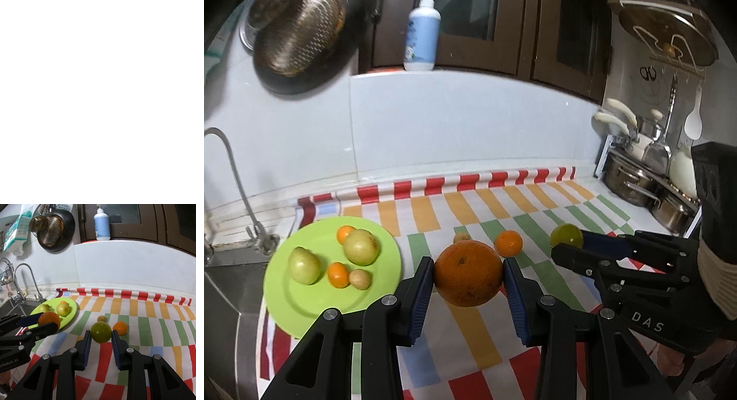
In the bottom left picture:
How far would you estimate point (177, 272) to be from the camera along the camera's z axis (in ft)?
0.896

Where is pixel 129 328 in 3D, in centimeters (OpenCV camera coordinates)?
(9.6, 8.0, 25.8)

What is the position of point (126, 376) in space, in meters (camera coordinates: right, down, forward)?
(0.060, 0.158, 0.145)

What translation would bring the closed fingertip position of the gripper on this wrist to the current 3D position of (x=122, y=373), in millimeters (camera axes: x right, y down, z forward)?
(46, 110, 25)

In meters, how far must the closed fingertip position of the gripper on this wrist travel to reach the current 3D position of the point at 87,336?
0.032

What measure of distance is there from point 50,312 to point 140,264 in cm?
34.8

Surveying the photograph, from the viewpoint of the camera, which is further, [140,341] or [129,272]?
[129,272]

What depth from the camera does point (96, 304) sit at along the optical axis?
379mm

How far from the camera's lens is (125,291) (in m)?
0.376

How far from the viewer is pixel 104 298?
0.415 m

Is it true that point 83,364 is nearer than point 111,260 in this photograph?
Yes

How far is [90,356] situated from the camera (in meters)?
0.198

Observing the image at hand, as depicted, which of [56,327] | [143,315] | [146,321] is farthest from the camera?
[143,315]

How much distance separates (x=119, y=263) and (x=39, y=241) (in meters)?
0.405

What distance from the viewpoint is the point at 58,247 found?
0.339 metres

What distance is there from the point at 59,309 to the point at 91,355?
19.2 cm

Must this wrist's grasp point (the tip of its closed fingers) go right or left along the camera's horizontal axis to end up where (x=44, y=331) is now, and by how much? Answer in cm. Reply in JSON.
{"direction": "left", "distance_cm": 7.8}

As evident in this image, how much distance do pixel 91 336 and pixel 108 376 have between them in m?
0.125

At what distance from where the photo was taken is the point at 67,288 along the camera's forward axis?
1.491 ft

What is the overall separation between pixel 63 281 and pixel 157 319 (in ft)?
1.543

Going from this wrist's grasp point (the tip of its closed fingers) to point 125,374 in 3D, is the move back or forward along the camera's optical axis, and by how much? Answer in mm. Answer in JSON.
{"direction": "forward", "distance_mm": 22}

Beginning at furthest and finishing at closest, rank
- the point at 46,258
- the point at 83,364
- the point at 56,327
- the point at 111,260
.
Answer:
the point at 46,258 → the point at 111,260 → the point at 56,327 → the point at 83,364

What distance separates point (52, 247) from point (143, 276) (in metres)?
0.419

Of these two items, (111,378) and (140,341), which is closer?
(111,378)

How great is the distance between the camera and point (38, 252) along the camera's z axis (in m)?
0.399

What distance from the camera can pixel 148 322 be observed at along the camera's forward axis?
0.268m

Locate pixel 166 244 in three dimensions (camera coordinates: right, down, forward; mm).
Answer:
(303, -271, 273)
